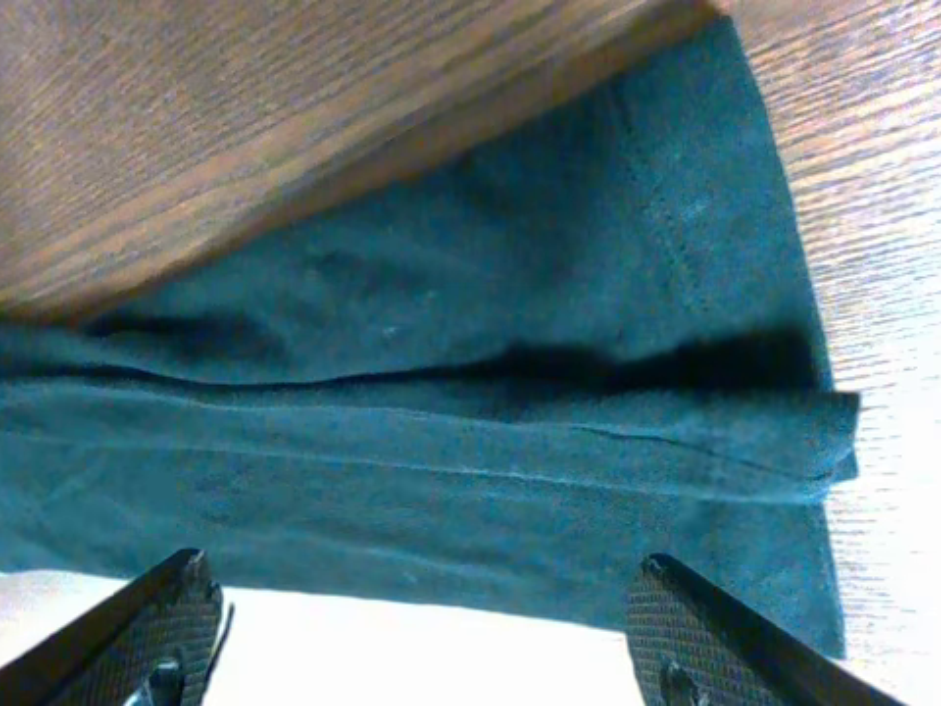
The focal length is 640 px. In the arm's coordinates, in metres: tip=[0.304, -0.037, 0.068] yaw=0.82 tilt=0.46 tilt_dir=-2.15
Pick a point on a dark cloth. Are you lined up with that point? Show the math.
Dark cloth: pixel (473, 395)
Where the gripper would land: (560, 357)
Gap right in the image ≈ -0.020 m
Gap up in the image ≈ -0.013 m
Image right, in the arm's axes = (cos(yaw), sin(yaw)) = (cos(0.82), sin(0.82)) = (0.682, 0.731)
Image up, in the arm's axes = (-sin(yaw), cos(yaw)) = (-0.731, 0.682)
Move = gap right × image right + gap up × image up = -0.020 × (0.682, 0.731) + (-0.013) × (-0.731, 0.682) = (-0.004, -0.023) m
Goal = tip + move = (0.304, -0.037) + (-0.004, -0.023) = (0.300, -0.060) m
Distance to move = √((-0.004)² + (-0.023)²) = 0.023 m
Lined up (within 0.02 m)? 0.023 ≥ 0.02, so no
